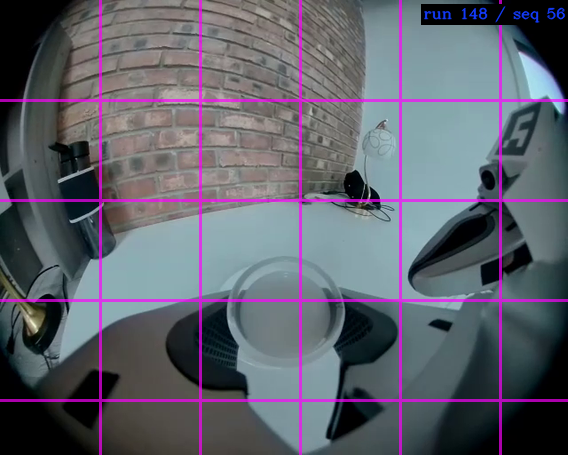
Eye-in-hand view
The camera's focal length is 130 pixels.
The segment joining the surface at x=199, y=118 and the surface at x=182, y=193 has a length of 0.213 m.
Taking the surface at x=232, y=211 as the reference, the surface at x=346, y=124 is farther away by 0.204 m.
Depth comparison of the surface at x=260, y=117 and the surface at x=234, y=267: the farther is the surface at x=260, y=117.
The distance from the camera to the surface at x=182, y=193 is 0.326 m.
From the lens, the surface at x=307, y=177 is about 0.622 m away.
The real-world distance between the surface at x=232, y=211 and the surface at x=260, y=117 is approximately 0.326 m.
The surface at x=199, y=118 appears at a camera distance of 0.266 m.
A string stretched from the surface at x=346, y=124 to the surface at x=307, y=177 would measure 0.441 m.
